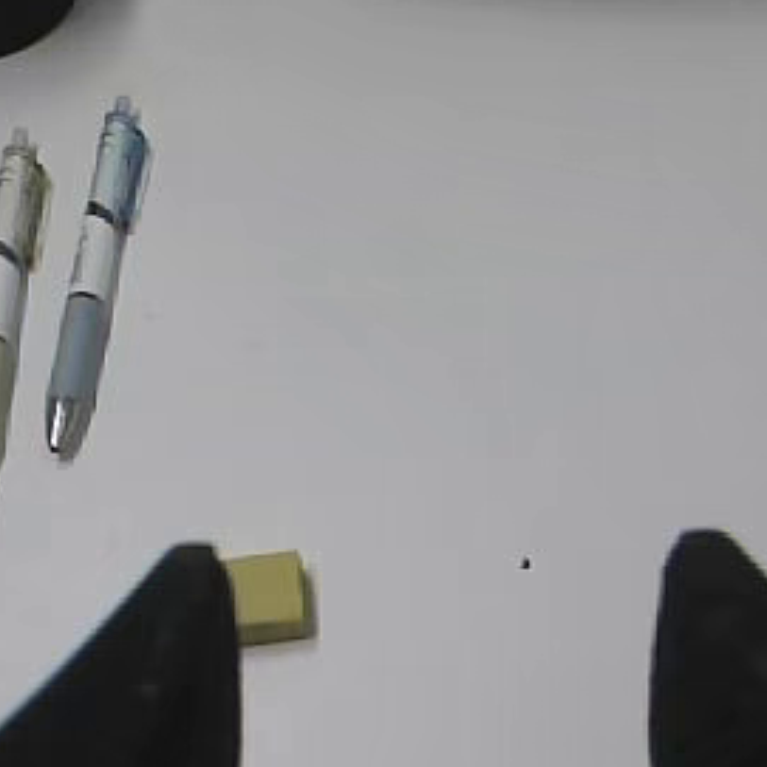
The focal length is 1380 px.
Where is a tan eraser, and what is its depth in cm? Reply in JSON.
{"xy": [273, 598], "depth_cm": 36.0}
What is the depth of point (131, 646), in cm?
9.7
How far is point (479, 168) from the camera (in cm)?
46.6
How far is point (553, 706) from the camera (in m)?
0.353
